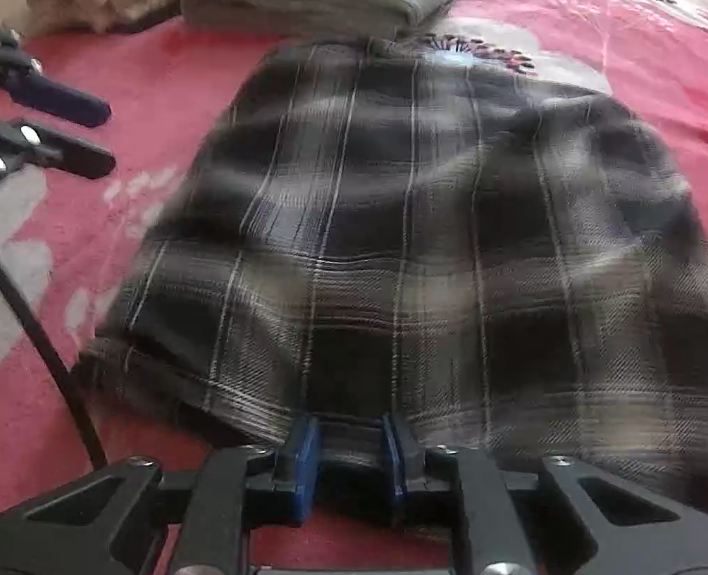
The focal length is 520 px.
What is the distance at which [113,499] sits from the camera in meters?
0.070

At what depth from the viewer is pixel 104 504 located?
0.245ft

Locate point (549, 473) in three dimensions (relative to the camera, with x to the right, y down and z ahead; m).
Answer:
(0.033, 0.031, 0.080)

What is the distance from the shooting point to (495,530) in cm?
6.5

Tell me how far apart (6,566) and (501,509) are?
2.78 inches

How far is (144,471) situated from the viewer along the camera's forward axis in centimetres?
8.0

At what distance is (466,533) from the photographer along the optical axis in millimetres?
66

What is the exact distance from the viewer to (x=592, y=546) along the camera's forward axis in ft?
0.196

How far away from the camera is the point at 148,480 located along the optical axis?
0.078 meters

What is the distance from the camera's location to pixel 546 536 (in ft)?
0.243

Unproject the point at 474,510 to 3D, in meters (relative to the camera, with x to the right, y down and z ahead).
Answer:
(0.018, 0.033, 0.071)

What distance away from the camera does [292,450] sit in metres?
0.099

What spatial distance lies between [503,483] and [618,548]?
25 mm

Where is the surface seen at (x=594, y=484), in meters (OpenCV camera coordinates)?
(0.040, 0.033, 0.077)
